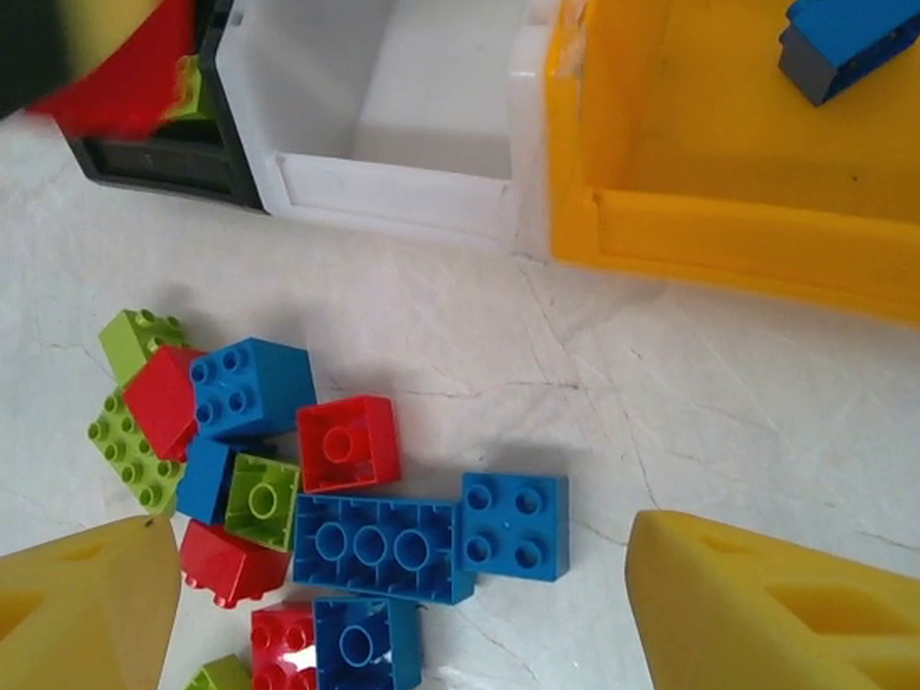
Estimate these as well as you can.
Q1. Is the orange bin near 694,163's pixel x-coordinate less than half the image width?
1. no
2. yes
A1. 1.

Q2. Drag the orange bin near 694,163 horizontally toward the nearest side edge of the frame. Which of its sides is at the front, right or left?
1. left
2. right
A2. 2.

